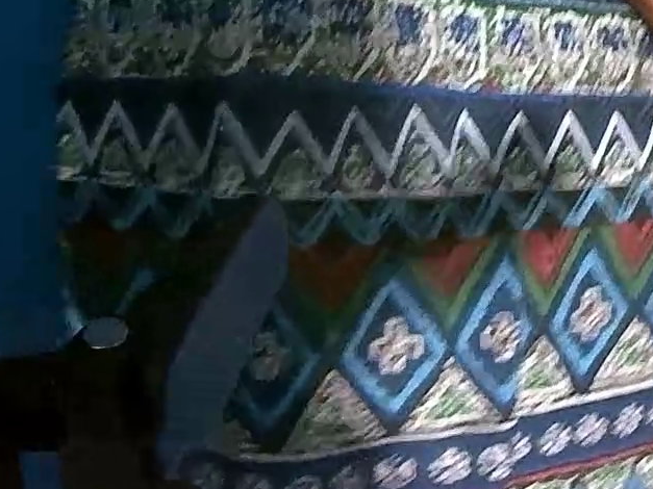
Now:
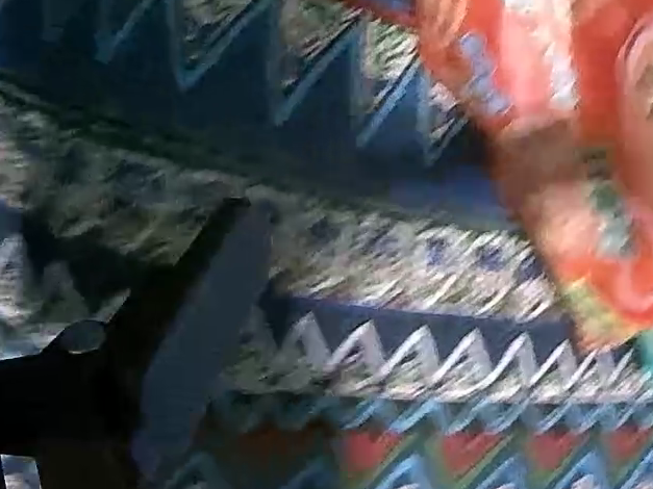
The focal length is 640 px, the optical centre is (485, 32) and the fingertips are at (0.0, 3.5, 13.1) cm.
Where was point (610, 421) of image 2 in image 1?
out of view
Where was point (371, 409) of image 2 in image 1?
[543, 204]
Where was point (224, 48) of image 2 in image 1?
out of view
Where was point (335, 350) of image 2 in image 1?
[497, 146]
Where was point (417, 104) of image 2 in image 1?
out of view
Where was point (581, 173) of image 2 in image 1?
out of view
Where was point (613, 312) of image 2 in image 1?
out of view
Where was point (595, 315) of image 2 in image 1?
out of view
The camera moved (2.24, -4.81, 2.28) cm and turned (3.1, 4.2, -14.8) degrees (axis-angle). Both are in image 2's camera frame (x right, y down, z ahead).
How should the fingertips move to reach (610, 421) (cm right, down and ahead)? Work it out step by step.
Same point in image 1: out of view, so can't triangulate
Depth ≈ 20.5 cm
Right of the camera ≈ 4.7 cm
Down from the camera ≈ 14.7 cm
Offset = (right, down, depth) - fingertips = (4.7, 14.7, 20.5) - (0.0, 3.5, 13.1) = (4.7, 11.2, 7.4) cm
Is that point where the fingertips would close? no
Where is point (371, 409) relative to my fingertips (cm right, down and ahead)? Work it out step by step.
Same point in image 1: (543, 204)
Lens distortion: too large to triangulate
Depth ≈ 16.2 cm
Right of the camera ≈ -3.4 cm
Down from the camera ≈ 11.1 cm
Offset = (right, down, depth) - fingertips = (-3.4, 11.1, 16.2) - (0.0, 3.5, 13.1) = (-3.4, 7.6, 3.1) cm
Is that point where the fingertips would close? no
